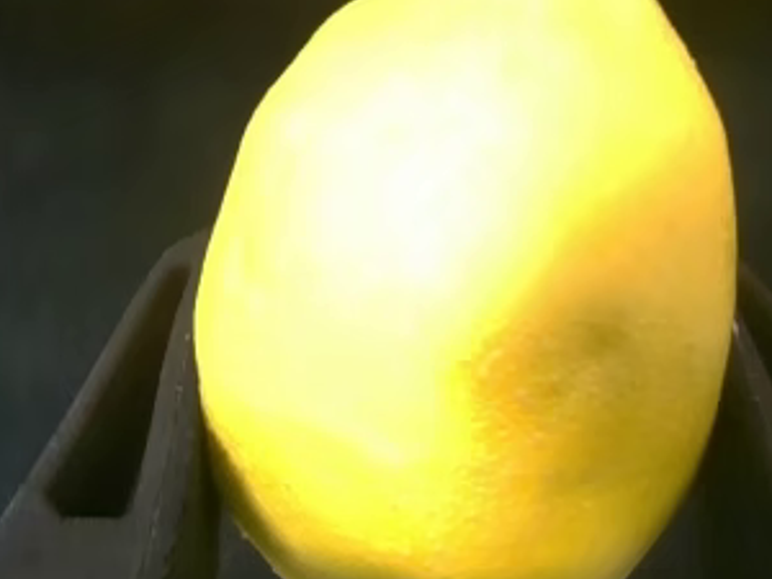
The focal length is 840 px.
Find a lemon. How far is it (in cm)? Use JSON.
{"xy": [464, 289], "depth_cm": 8.0}
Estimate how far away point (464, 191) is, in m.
0.081
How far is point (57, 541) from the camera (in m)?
0.084
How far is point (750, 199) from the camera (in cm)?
20.8
